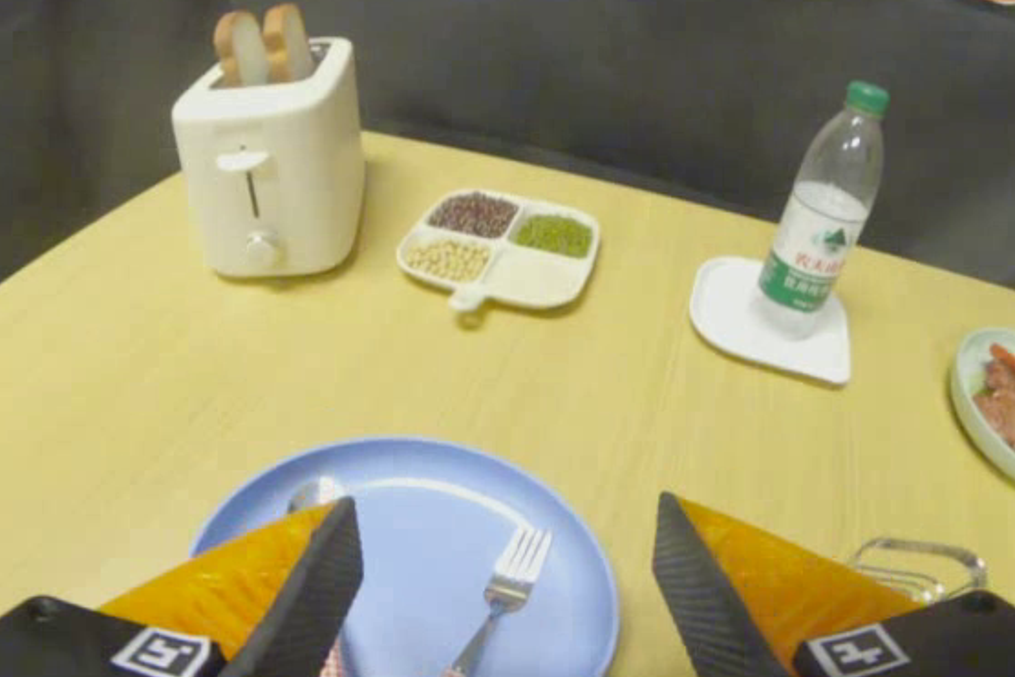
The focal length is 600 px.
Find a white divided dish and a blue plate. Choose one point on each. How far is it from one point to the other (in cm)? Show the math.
White divided dish: at (531, 280), depth: about 48.6 cm
Blue plate: at (441, 494), depth: about 30.4 cm
Offset in the image plane: about 14.1 cm
Depth offset = 48.6 - 30.4 = 18.2 cm
Distance = sqrt(offset in the image plane^2 + depth offset^2) = sqrt(14.1^2 + 18.2^2) = 23.0 cm
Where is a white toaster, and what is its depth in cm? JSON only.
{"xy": [269, 138], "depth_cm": 40.1}
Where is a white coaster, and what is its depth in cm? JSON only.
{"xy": [725, 311], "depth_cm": 48.1}
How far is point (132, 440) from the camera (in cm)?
32.2
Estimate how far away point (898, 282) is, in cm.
54.2
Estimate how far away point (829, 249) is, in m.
0.401
